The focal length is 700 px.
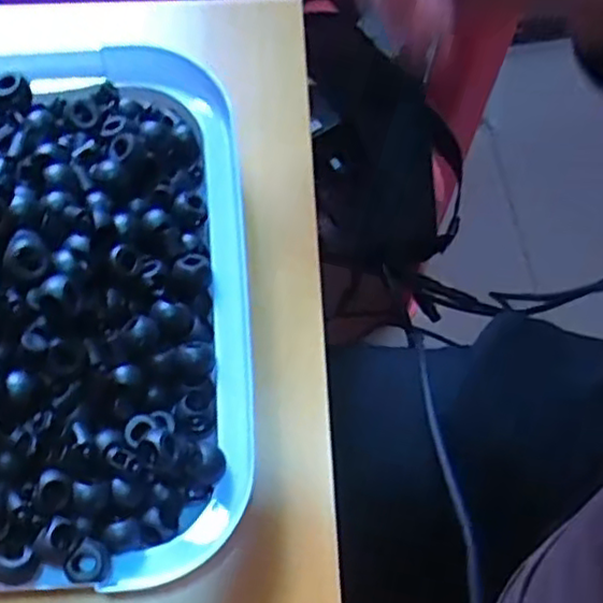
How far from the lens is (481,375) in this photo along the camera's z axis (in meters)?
0.353

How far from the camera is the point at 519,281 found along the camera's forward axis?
4.140 ft

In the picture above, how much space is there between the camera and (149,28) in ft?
1.407

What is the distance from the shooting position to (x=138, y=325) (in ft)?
0.976

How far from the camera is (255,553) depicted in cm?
29.1

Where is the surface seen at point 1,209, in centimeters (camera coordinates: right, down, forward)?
(-11.9, -3.6, 27.5)

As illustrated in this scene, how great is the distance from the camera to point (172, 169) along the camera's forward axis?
14.00 inches

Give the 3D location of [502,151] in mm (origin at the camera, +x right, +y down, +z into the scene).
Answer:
(289, -213, 1108)

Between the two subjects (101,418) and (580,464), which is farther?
(580,464)

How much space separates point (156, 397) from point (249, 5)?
0.244 metres

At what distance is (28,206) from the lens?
0.956 feet

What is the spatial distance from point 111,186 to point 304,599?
0.203 metres

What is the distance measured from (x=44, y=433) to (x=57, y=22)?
27.4cm

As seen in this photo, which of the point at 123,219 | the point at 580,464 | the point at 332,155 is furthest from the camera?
the point at 332,155

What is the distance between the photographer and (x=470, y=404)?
1.152 ft

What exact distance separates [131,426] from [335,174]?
1.286ft

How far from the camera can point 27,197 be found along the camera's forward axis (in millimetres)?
296

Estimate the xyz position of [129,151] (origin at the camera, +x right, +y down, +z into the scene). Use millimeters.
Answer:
(-81, -69, 333)

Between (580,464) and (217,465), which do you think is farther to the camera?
(580,464)

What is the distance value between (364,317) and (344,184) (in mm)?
175

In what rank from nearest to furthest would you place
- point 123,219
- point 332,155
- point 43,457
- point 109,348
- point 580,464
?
point 43,457 → point 109,348 → point 123,219 → point 580,464 → point 332,155

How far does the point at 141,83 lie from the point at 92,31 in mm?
83

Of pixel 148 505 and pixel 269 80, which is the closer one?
pixel 148 505
